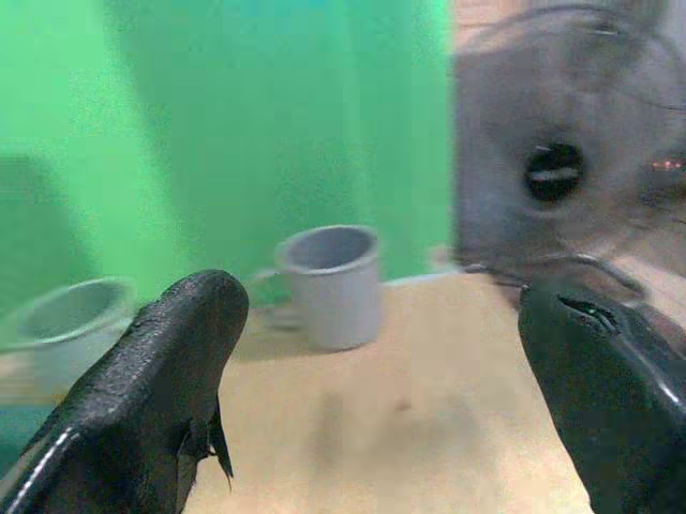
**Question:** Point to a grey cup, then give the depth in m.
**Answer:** (329, 280), 0.336 metres

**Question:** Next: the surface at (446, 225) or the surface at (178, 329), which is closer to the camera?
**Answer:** surface at (178, 329)

